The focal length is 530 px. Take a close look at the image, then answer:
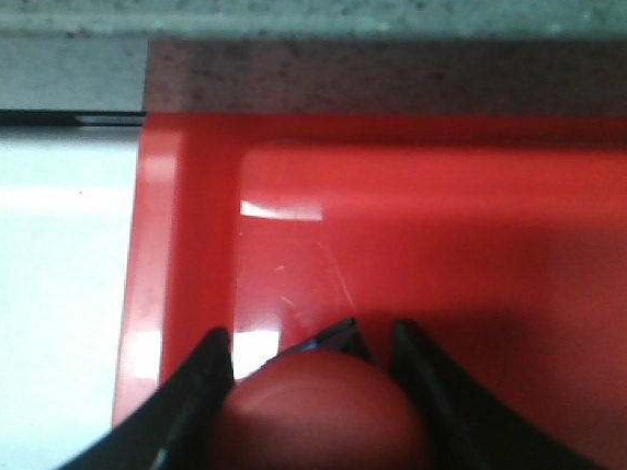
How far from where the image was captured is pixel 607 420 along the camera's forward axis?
0.165 m

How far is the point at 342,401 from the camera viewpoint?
8.5 centimetres

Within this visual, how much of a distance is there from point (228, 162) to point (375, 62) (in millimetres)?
84

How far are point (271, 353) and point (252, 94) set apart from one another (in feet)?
0.275

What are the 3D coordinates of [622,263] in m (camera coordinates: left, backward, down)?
(-0.098, -0.172, 0.009)

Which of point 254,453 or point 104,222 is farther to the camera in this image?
point 104,222

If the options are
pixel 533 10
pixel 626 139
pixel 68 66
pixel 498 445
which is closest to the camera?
pixel 498 445

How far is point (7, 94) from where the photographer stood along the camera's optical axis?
0.149 m

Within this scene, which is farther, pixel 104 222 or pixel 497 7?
pixel 104 222

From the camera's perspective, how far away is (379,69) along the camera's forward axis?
0.116 m

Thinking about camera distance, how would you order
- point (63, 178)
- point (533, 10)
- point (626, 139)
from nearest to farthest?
point (533, 10) → point (626, 139) → point (63, 178)

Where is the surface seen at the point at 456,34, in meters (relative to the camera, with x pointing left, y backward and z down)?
(-0.026, -0.097, -0.036)

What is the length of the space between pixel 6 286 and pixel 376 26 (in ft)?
0.520

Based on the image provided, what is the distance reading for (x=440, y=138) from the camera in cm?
17.3

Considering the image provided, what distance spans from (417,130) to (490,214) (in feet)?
0.124

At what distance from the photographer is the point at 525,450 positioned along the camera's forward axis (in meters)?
0.070

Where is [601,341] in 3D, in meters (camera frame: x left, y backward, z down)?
(-0.089, -0.169, 0.033)

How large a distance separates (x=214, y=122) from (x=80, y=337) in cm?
8.6

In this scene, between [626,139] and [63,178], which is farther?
[63,178]

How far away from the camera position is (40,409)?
0.597 feet

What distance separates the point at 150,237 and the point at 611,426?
0.149 meters

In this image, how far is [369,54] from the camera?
10.7cm

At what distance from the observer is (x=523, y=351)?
0.557 ft
